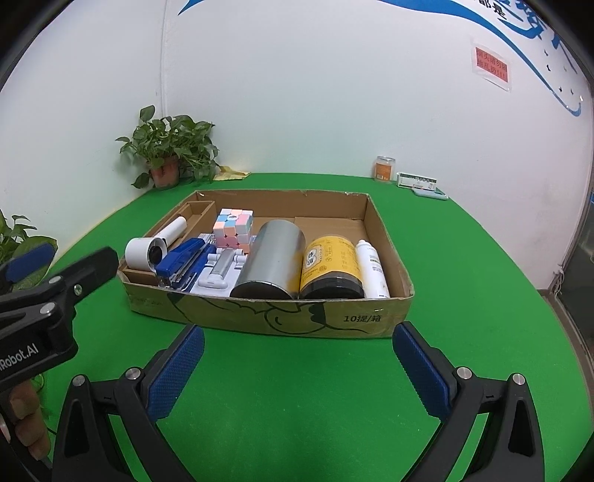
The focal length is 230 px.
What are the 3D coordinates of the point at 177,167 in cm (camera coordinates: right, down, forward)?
(-59.1, -46.0, 95.3)

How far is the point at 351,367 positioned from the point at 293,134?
3.305 feet

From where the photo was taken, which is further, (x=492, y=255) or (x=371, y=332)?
(x=492, y=255)

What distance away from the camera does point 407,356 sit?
0.084m

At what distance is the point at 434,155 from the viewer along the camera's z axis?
0.881m

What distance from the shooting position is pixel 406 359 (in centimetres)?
8.6

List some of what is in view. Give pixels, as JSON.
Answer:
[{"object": "white bottle", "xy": [372, 270]}]

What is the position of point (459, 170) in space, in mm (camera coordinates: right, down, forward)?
(816, -456, 888)

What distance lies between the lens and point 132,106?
2.225 ft

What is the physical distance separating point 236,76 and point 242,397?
46.59 inches

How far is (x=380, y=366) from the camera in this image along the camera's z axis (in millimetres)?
207

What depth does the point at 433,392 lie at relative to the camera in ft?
0.197

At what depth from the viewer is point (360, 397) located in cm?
18.1

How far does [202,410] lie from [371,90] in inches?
45.26

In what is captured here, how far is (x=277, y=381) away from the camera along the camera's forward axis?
19.9 centimetres

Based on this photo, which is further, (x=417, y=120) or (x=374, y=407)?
(x=417, y=120)

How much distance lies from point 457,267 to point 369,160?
2.572 ft

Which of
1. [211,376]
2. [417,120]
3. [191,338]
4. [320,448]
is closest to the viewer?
[191,338]
